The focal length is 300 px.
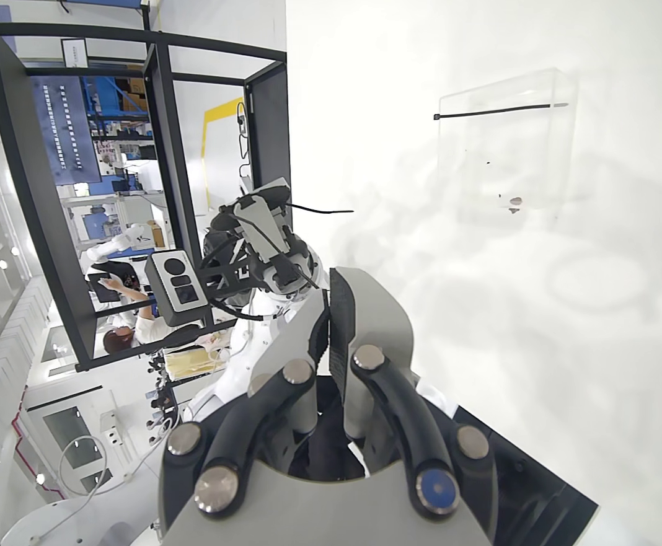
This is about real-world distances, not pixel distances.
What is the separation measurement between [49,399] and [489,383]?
507.6 centimetres

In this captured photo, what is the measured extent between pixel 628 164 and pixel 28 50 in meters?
4.463

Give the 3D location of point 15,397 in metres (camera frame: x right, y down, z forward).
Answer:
(-3.616, 1.427, 3.197)

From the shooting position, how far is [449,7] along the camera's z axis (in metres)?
0.260

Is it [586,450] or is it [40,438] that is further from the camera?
[40,438]

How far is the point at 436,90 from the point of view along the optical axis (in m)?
0.293

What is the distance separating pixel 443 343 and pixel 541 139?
0.240m

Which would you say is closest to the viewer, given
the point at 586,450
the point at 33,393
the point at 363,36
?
the point at 586,450

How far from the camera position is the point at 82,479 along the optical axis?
3.841 meters

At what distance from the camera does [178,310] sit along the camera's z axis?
10.48 inches

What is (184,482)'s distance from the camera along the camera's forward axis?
6.1cm

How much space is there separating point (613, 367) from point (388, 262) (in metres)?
0.258

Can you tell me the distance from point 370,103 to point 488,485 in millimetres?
407

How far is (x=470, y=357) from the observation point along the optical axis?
1.099 ft

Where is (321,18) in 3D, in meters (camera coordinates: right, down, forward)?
(-0.017, -0.364, 0.410)

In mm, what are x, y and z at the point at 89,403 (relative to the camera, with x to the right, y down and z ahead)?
(-3113, 1692, 3732)

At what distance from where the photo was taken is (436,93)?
29.5cm

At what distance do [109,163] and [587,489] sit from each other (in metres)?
4.144

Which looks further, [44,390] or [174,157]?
[44,390]

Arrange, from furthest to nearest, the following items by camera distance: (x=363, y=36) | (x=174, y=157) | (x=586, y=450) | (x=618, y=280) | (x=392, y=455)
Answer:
(x=174, y=157) → (x=363, y=36) → (x=586, y=450) → (x=618, y=280) → (x=392, y=455)

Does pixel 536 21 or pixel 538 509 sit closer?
pixel 536 21

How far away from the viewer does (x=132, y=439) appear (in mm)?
3980

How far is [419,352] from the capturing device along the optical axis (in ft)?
1.313
